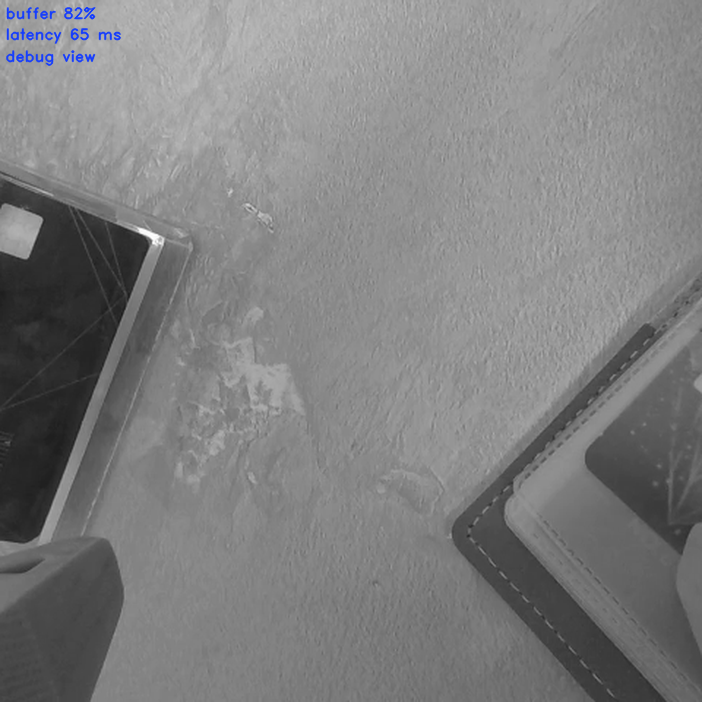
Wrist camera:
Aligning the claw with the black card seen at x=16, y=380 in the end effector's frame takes 91 mm left and 5 mm up.
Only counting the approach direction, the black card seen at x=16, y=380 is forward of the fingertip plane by 49 mm.
